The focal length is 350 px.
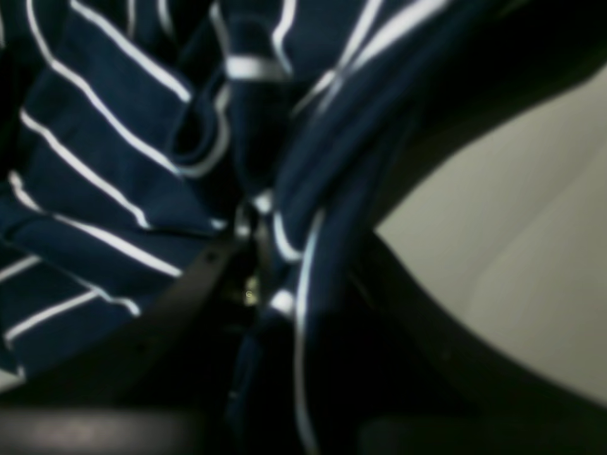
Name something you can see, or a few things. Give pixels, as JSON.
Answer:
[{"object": "T-shirt", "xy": [95, 145]}]

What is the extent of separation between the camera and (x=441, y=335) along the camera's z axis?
2.40 inches

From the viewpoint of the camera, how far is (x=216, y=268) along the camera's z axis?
0.080m

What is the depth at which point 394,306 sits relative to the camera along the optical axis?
0.224ft

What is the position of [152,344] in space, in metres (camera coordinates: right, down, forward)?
(-0.025, 0.019, 0.057)

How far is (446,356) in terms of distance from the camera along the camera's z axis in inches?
2.22

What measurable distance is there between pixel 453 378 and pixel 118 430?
45 mm

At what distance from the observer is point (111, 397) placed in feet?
0.152

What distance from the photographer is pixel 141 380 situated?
0.049 meters

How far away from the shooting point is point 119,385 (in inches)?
1.90

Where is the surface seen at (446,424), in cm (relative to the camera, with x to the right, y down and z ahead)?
(1.6, 2.2, 3.9)

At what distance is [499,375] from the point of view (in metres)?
0.053
